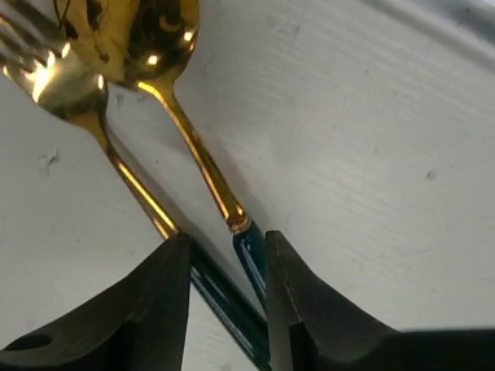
In the camera image, does the gold fork at column 39, row 61 fail to be on the gripper's right?
Answer:
Yes.
Taking error as where the robot ended minus where it should be, in image x increasing rightward: if it should be at the gold spoon at column 126, row 0 but ended at the gold fork at column 39, row 61, is the error negative or positive?
Answer:
Negative.
If you ran np.flipud on the photo, which side would the gold spoon at column 126, row 0 appear on, right or left?
Answer:
Left.
